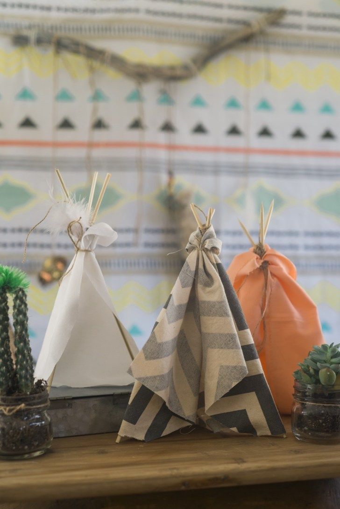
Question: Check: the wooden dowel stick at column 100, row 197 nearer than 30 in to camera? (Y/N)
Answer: N

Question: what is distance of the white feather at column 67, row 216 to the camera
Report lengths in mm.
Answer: Roughly 919 mm

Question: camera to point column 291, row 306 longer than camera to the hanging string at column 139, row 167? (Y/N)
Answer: N

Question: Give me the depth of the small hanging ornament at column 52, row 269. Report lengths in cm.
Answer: Roughly 131 cm

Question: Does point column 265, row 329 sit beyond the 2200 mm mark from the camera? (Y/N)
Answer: N

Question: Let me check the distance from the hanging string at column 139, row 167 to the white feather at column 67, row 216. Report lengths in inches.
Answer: Roughly 18 in

